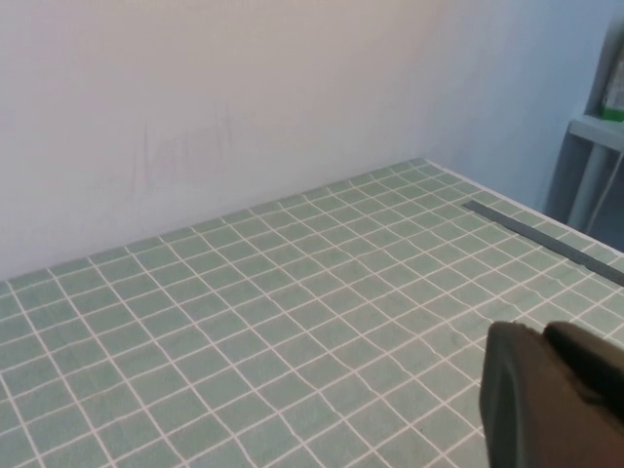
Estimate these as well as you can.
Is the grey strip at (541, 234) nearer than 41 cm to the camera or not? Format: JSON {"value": false}
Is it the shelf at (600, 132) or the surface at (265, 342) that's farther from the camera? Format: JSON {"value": "shelf at (600, 132)"}
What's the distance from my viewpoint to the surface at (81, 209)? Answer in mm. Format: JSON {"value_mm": 693}
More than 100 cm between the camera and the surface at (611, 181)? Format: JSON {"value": true}
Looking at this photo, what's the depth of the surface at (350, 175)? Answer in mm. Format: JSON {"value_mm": 942}
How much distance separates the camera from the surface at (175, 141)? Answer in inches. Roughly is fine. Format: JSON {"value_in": 29}
